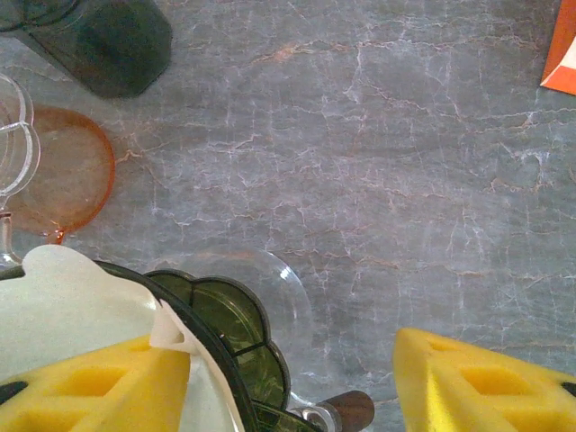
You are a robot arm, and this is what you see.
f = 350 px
[INFO] point x=410, y=249 depth (mm): 263
[INFO] the dripper located at x=225, y=315 camera range (mm): 159
[INFO] Distance (the dripper located at x=225, y=315, point x=423, y=22) (mm): 267
